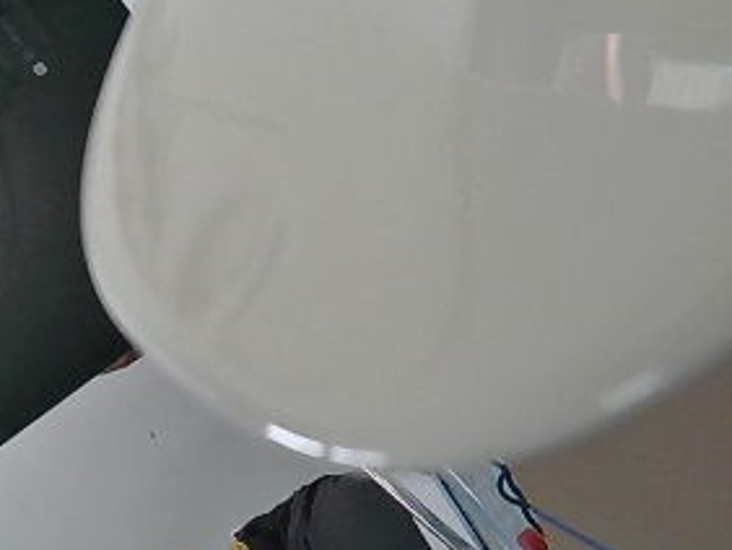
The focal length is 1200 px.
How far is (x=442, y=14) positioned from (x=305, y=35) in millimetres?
16

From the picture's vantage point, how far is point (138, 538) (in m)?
2.783

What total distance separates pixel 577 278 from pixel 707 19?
1.9cm

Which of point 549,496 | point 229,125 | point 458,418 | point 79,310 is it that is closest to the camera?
point 458,418

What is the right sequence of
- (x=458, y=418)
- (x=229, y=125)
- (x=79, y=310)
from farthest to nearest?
(x=79, y=310), (x=229, y=125), (x=458, y=418)

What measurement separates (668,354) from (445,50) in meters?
0.034

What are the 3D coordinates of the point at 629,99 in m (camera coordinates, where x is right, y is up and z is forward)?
(0.018, 0.012, 0.088)

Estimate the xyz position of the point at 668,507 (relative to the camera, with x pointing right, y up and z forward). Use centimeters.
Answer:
(16.4, -12.7, 66.6)

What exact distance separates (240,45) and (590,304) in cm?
5.3

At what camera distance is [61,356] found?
0.736 meters

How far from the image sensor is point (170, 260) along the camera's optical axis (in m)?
0.114

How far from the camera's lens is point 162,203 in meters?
0.119

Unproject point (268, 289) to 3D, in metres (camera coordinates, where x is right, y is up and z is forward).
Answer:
(-0.008, -0.001, 0.103)

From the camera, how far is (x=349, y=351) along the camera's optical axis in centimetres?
9.4

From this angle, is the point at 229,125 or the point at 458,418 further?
the point at 229,125

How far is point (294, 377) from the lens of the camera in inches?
3.80

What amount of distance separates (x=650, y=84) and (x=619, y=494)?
0.655 m

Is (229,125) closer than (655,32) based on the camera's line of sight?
No

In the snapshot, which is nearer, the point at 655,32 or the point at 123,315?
the point at 655,32

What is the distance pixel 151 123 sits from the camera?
0.125 metres

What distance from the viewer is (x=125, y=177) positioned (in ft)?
0.410

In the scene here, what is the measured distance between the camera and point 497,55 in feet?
0.323
